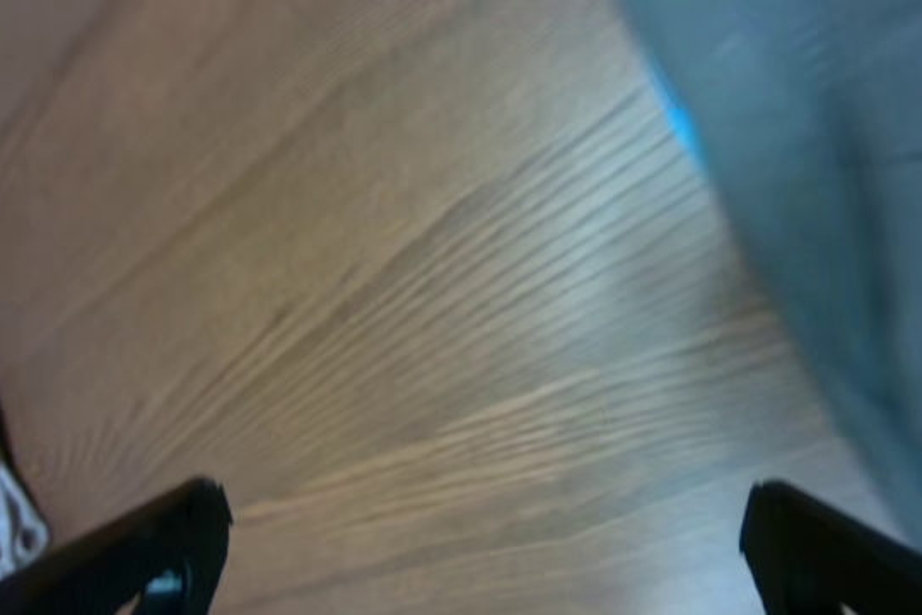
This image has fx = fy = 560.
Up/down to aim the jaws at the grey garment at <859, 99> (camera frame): up
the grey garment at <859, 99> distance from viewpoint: 0.197 m
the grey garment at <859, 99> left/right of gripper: right
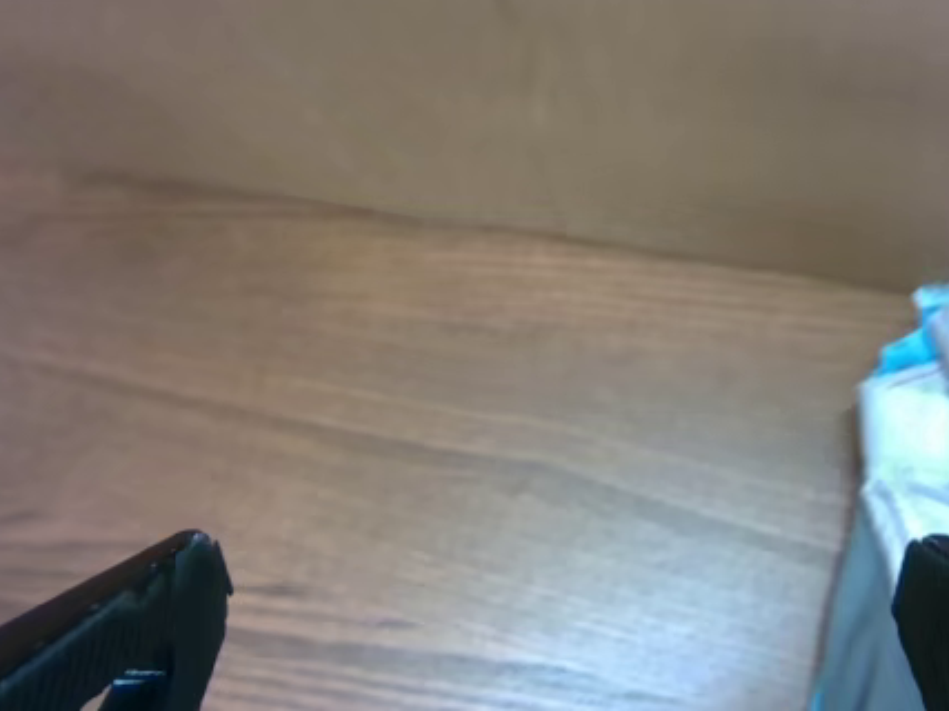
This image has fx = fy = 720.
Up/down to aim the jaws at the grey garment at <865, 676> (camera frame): down
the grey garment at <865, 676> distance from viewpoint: 0.310 m
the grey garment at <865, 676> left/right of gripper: right
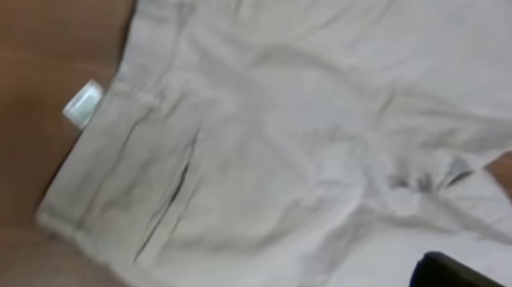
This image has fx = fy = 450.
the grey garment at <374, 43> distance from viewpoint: 0.465 m
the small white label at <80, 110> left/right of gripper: left
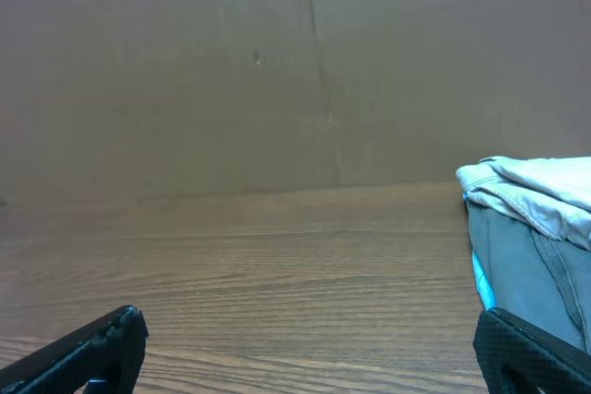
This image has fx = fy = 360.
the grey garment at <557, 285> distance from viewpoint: 0.278 m
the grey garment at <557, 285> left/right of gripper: right
